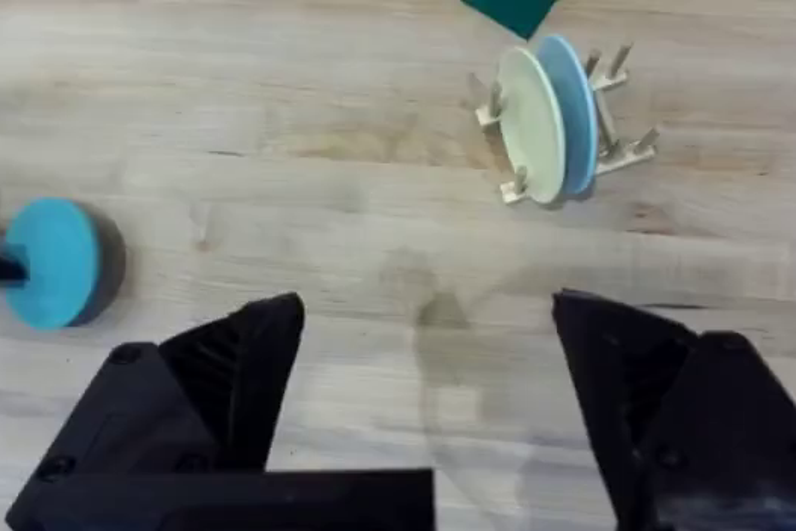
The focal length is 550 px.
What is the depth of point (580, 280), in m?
0.460
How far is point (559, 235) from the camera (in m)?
0.464
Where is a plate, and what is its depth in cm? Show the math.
Pixel: (50, 260)
Opposite edges: (63, 198), (63, 327)
Apparent size = 327 - 198 = 129 px
Real size ≈ 11.4 cm
Distance from the camera = focal length · real size / apparent size = 550 · 11.4 / 129 = 48.6 cm
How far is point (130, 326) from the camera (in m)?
0.489
